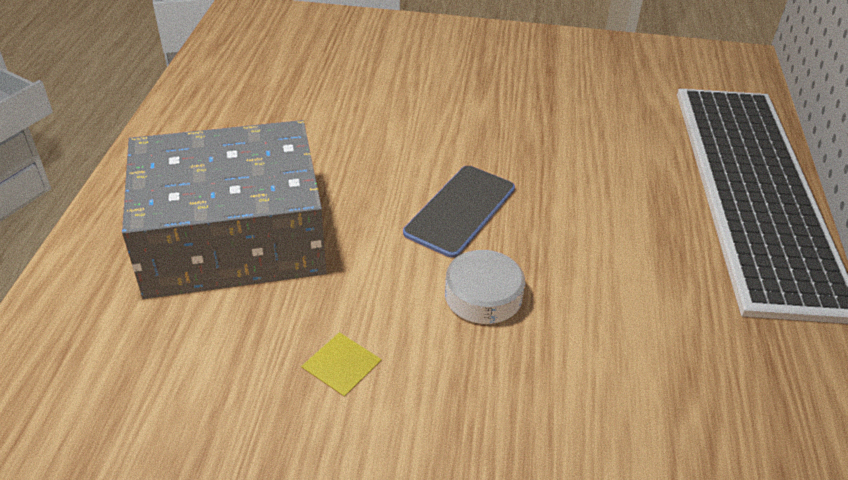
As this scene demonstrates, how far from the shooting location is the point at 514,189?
1020 millimetres

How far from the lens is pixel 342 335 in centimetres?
84.1

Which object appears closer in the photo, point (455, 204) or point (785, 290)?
point (785, 290)

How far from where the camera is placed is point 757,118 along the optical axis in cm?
112.8

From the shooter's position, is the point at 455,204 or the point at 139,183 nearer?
the point at 139,183

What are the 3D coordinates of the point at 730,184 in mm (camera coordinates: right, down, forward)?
(387, -70, 1022)

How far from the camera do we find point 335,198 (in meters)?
1.003

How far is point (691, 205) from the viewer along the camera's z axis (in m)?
1.013

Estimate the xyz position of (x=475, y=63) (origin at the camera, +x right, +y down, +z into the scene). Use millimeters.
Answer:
(79, -271, 1244)

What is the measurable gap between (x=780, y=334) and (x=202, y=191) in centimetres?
63.2

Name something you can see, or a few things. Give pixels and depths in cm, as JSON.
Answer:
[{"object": "tile", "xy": [341, 364], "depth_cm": 81.4}, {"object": "box", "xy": [222, 209], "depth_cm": 83.3}]

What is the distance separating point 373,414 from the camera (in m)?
0.774

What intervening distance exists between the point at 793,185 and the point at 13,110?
67.26 inches

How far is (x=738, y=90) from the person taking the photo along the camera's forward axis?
1.210 metres

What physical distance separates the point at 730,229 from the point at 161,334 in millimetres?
655

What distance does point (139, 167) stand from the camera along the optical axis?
0.879 meters

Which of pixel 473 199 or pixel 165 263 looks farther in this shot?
pixel 473 199

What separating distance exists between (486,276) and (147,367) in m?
0.358
